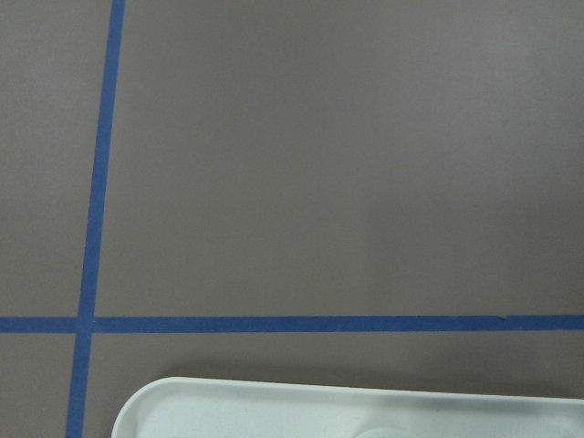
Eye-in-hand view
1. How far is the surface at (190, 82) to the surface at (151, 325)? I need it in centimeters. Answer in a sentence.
My estimate is 17.2 cm.
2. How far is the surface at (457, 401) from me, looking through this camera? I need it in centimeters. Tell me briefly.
25.2 cm or so.
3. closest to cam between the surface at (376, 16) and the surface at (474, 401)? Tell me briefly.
The surface at (474, 401), by the look of it.
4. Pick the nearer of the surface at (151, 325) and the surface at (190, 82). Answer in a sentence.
I'd say the surface at (151, 325).
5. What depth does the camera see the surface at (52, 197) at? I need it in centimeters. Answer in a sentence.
The depth is 28.3 cm.
